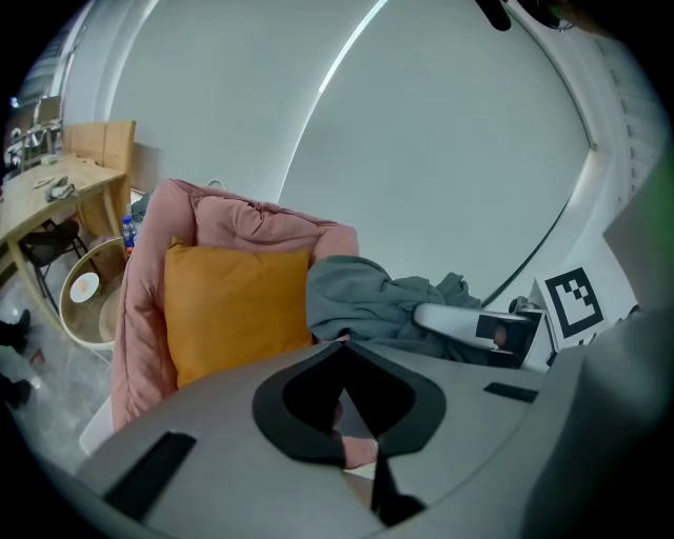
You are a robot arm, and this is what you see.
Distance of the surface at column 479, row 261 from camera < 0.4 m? no
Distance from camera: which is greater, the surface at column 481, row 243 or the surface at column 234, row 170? Farther: the surface at column 481, row 243
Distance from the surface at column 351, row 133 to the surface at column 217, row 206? Around 0.55 m.
